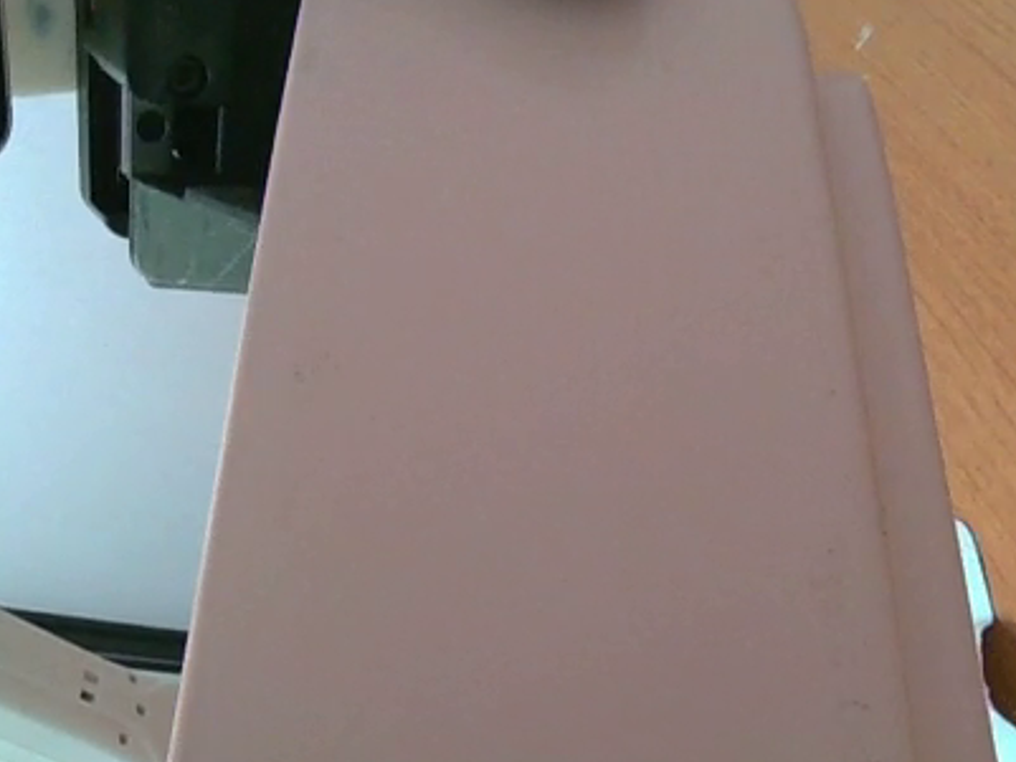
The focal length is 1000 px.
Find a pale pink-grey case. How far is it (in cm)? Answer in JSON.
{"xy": [584, 748], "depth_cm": 9.2}
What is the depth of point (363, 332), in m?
0.107
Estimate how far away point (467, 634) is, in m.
0.095
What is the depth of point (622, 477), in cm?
10.3
